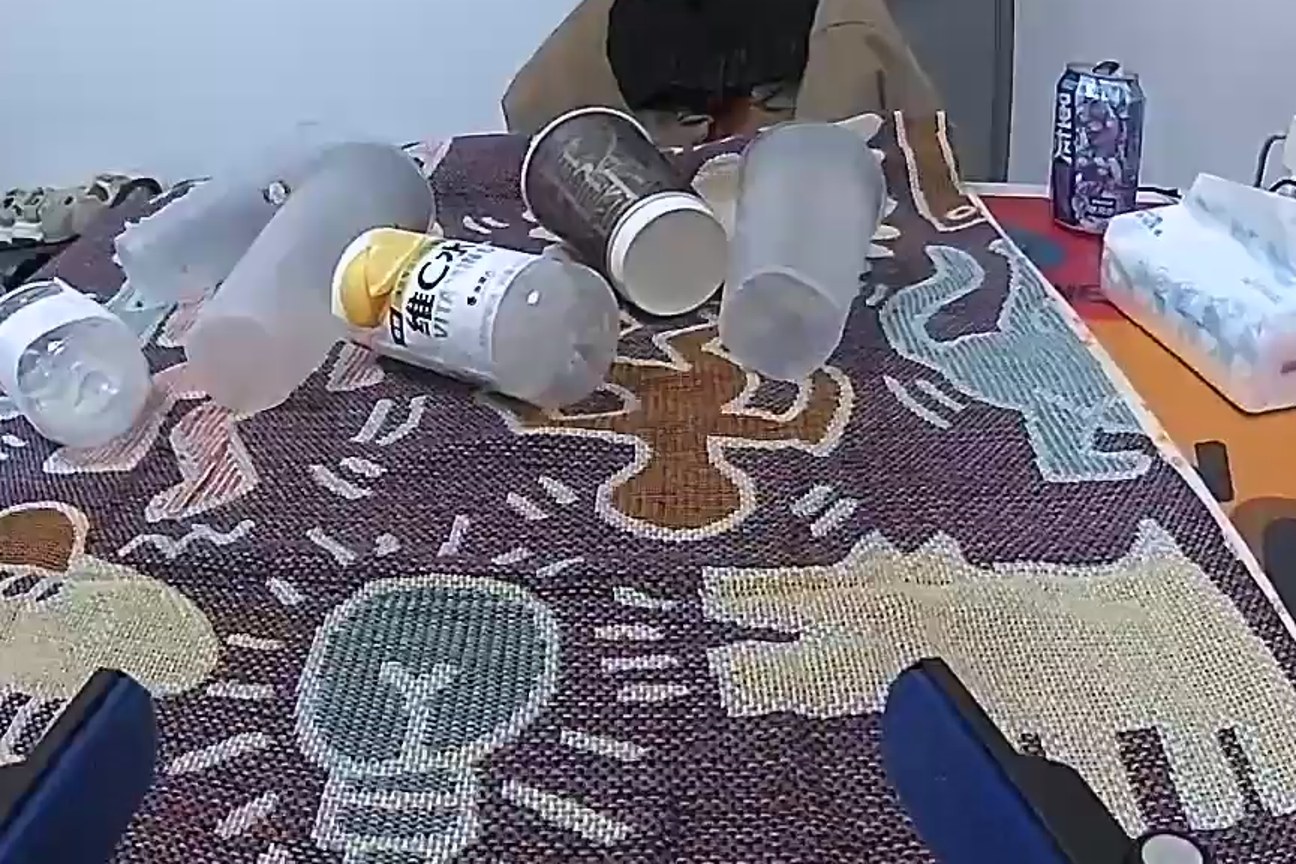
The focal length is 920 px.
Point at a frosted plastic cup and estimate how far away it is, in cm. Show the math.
Location: (811, 186)
Opposite edges: (731, 238), (866, 261)
Size in the image = sqrt((866 - 731)**2 + (261 - 238)**2) = 137 px
True size ~ 6.5 cm
Depth = focal length * true size / size in the image = 920 * 6.5 / 137 = 43.6 cm
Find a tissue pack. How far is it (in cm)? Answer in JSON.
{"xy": [1209, 274], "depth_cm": 35.6}
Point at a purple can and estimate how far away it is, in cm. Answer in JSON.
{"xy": [1101, 105], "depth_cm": 48.9}
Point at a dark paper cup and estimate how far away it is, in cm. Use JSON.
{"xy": [603, 186], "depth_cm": 47.2}
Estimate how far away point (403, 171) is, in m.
0.53
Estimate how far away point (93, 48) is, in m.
1.87
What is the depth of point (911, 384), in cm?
38.8
